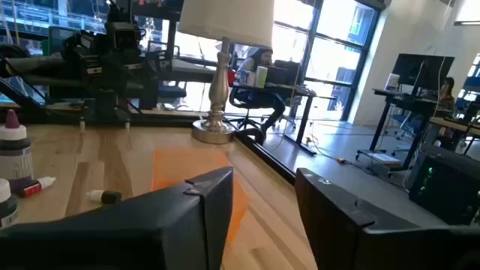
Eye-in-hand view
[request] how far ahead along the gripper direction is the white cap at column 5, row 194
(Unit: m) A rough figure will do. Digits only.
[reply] 0.10
